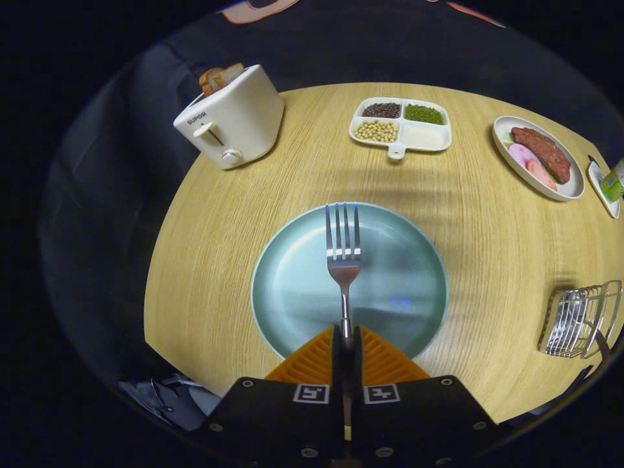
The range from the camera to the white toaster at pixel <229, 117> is 25.7cm.
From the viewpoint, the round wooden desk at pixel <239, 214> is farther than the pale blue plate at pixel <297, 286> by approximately 8.6cm.
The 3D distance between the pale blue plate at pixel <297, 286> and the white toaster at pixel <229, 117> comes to 29.0cm.
